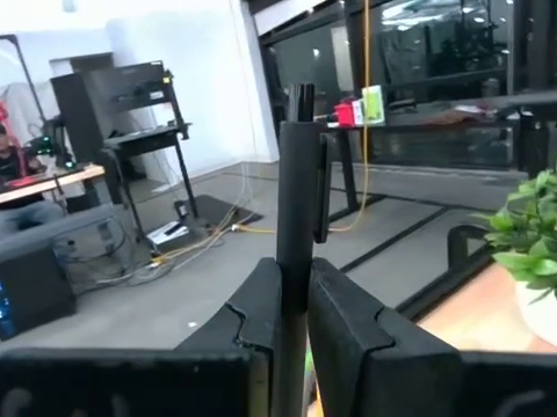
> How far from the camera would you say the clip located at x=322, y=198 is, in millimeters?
98
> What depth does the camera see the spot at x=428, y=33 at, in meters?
3.392
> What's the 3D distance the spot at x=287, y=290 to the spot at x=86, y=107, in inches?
134.8
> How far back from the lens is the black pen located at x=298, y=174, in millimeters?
94
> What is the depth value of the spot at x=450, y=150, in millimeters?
3547
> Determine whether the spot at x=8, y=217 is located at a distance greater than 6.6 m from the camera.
no
